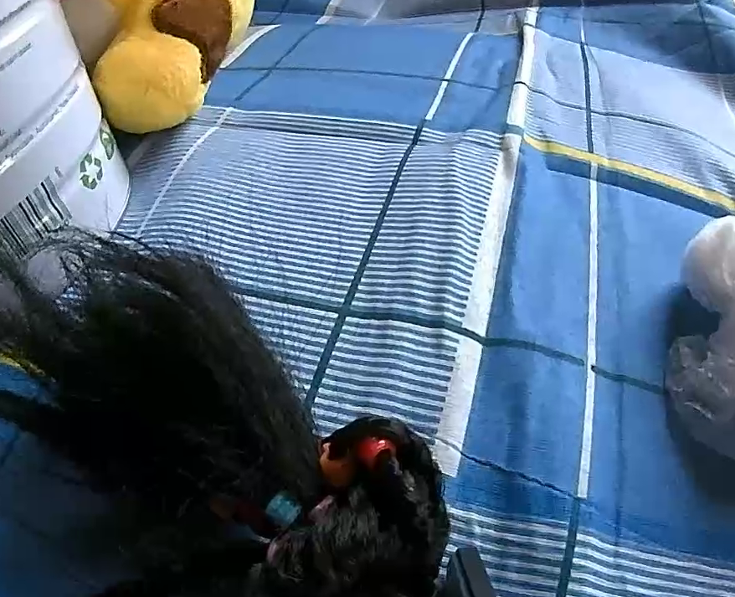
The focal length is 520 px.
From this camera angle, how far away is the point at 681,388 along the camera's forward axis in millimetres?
134

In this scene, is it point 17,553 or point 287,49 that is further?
point 287,49

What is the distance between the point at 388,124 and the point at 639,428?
0.16 m

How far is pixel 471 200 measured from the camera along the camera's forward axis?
189mm

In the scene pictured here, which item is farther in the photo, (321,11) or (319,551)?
(321,11)

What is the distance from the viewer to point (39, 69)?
13.8 centimetres

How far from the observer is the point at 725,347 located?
122 mm

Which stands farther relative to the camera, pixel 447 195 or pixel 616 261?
pixel 447 195

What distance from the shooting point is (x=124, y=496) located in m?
0.12

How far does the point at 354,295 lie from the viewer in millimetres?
163

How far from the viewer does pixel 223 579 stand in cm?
10.6

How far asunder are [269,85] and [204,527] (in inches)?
8.84

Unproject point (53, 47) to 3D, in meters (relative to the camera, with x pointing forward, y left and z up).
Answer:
(0.143, 0.108, 0.098)

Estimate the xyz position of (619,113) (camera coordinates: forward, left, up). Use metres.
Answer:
(0.233, -0.126, 0.103)

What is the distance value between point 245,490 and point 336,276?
83mm

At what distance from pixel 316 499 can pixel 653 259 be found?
0.15 meters

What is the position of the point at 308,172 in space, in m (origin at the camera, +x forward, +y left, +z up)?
(0.205, 0.024, 0.052)

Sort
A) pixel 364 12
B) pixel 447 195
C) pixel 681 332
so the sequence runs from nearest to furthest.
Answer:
pixel 681 332, pixel 447 195, pixel 364 12

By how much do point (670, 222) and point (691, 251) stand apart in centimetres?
5.2

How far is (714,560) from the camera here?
0.338ft

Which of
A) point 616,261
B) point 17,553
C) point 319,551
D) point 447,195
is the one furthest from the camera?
point 447,195

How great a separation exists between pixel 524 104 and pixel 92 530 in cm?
24.6

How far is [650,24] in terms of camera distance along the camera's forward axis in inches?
11.79
